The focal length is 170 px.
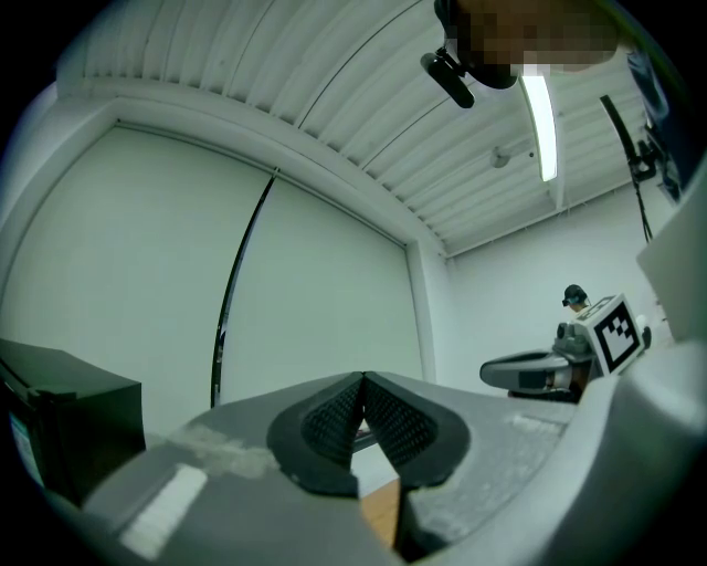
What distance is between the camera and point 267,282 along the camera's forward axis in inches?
38.35

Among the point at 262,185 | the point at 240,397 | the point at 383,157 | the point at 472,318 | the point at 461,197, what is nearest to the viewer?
the point at 240,397

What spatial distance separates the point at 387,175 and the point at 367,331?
161.2 centimetres

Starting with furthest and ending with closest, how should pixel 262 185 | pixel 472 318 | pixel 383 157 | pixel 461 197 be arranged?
pixel 472 318 > pixel 461 197 > pixel 383 157 > pixel 262 185

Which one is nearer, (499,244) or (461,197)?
(461,197)

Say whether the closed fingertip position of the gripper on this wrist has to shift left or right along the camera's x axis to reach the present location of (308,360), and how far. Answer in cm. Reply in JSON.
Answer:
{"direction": "left", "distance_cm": 32.3}

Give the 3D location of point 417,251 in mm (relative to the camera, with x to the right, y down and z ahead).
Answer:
(764, -451, 2069)

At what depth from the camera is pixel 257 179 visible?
1.063 m

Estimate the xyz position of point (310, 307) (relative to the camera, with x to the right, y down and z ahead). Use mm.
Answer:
(-323, 149, 1108)

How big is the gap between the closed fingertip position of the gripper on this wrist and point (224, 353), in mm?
1000

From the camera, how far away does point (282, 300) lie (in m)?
1.002

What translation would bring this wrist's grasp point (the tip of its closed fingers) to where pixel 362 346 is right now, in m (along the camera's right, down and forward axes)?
(0.029, 0.425, 1.159)

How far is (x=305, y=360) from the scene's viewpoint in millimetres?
975

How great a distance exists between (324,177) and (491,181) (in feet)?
6.448

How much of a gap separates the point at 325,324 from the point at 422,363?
1.143 metres

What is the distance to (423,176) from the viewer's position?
1.584m

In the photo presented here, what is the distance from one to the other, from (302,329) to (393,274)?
116.2 cm

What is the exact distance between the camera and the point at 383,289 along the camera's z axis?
162.6 cm

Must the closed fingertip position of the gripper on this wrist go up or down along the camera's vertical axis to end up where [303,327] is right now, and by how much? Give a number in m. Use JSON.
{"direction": "down", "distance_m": 0.217}

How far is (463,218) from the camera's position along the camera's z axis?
6.850ft

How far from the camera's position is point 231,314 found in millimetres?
799

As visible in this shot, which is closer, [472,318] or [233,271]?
[233,271]

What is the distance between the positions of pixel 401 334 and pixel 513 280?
1.948m

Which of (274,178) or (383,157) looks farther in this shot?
(383,157)

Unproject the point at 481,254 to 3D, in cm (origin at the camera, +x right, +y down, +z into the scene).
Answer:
(200.0, -51.2, 233.0)

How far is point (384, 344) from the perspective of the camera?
1.418 m

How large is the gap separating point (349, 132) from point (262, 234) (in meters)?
1.206
